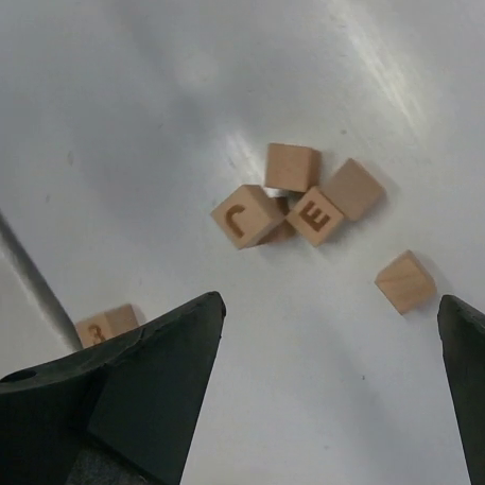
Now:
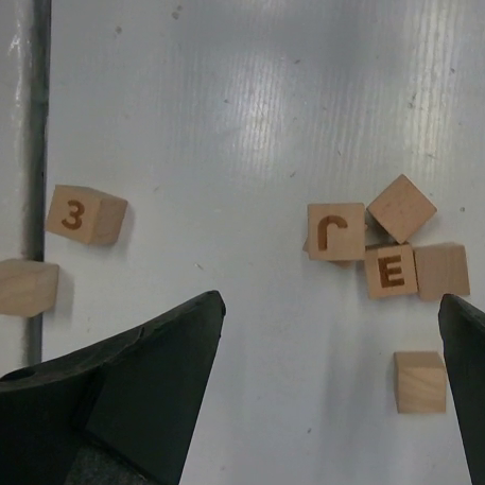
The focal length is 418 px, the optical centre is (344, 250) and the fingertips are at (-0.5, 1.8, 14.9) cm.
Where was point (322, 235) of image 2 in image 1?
[233, 226]
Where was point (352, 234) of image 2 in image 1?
[252, 210]
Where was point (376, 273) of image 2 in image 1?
[304, 225]
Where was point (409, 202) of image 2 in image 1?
[287, 158]
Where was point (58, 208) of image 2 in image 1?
[85, 335]
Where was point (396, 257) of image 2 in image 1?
[309, 203]
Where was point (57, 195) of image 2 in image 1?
[79, 329]
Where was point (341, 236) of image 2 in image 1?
[246, 218]
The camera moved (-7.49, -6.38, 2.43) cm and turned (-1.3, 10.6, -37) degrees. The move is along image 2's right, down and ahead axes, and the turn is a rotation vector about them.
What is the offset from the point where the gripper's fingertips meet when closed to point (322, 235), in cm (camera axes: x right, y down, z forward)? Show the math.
Same point in image 1: (233, 226)
Lens distortion: small
Without the rotation = (233, 226) rotated by (1.3, -10.6, 37) degrees = (193, 124)
Parallax in x = 193 − 322 = -129 px
Pixels from centre = 193 − 344 = -151 px
Depth = (focal length × move right − pixels from centre × move ahead) / parallax = (418 × (-7.49) − (-151) × 2.43) / (-129) = (-3130.82 − (-366.93)) / (-129) = -2763.89 / (-129) = 21.4 cm
Right of the camera = (x − centre x) × depth / focal length = (322 − 344) × 21.4 / 418 = -1.1 cm
Down from the camera = (y − centre y) × depth / focal length = (235 − 250) × 21.4 / 418 = -0.8 cm
From the fingertips = (right, down, depth) − fingertips = (-1.1, -0.8, 21.4) − (-0.5, 1.8, 14.9) = (-0.6, -2.6, 6.5) cm
Between the fingers? no
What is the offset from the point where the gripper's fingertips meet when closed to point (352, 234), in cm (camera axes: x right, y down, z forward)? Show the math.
Same point in image 1: (252, 210)
Lens distortion: small
Without the rotation = (252, 210) rotated by (1.3, -10.6, 37) degrees = (221, 124)
Parallax in x = 221 − 352 = -131 px
Pixels from centre = 221 − 344 = -123 px
Depth = (focal length × move right − pixels from centre × move ahead) / parallax = (418 × (-7.49) − (-123) × 2.43) / (-131) = (-3130.82 − (-298.89)) / (-131) = -2831.93 / (-131) = 21.6 cm
Right of the camera = (x − centre x) × depth / focal length = (352 − 344) × 21.6 / 418 = 0.4 cm
Down from the camera = (y − centre y) × depth / focal length = (234 − 250) × 21.6 / 418 = -0.8 cm
From the fingertips = (right, down, depth) − fingertips = (0.4, -0.8, 21.6) − (-0.5, 1.8, 14.9) = (0.9, -2.6, 6.7) cm
Between the fingers? no
